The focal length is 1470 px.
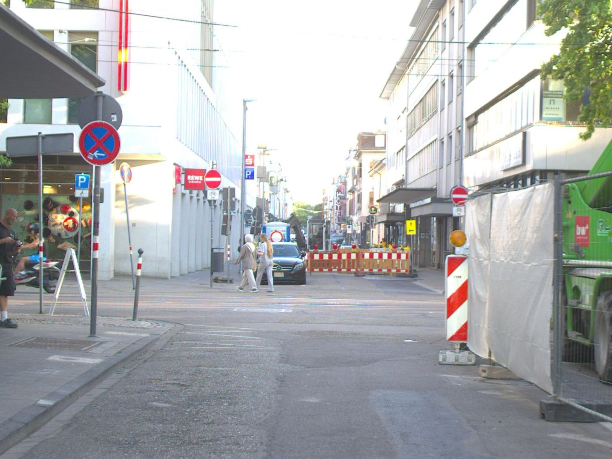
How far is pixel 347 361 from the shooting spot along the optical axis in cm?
1750

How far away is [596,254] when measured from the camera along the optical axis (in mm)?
18376

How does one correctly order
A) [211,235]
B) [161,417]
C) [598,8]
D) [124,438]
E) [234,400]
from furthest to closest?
[211,235], [598,8], [234,400], [161,417], [124,438]

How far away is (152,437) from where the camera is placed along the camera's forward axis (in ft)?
36.0

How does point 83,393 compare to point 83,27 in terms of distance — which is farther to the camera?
point 83,27

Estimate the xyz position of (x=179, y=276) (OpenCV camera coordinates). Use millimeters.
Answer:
(-4123, 1529, 47781)

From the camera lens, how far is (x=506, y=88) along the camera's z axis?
53.6 meters

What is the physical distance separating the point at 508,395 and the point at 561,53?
31.9 meters

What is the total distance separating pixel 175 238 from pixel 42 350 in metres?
30.5

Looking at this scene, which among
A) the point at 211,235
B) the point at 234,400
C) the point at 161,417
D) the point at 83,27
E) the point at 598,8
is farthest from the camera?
the point at 211,235

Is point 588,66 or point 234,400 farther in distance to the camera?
point 588,66

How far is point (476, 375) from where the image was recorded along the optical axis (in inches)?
632

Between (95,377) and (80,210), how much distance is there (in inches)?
1321

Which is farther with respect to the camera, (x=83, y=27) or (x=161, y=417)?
(x=83, y=27)

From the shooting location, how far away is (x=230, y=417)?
12110mm

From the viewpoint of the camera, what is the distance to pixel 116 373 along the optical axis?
15.5 meters

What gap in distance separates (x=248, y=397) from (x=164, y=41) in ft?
104

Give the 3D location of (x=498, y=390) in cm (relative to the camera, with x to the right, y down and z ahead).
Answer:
(190, 158, 1442)

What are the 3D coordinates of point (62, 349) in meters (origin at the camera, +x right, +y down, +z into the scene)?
(-2.92, 1.43, 17.63)

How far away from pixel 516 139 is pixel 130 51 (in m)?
14.3

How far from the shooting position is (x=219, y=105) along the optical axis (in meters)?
65.7

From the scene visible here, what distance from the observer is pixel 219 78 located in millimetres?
66807

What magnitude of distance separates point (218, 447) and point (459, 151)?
204 ft
